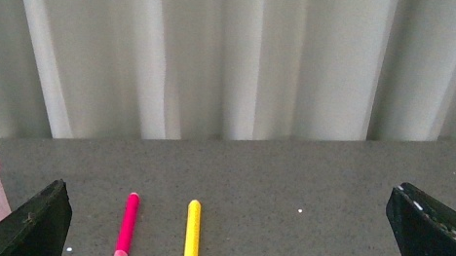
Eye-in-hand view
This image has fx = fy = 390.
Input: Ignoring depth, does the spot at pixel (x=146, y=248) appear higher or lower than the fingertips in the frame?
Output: lower
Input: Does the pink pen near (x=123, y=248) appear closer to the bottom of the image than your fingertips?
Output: yes
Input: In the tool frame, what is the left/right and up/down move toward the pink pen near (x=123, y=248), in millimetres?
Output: 86 mm left, then 292 mm down
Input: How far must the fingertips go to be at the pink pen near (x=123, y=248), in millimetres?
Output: 378 mm
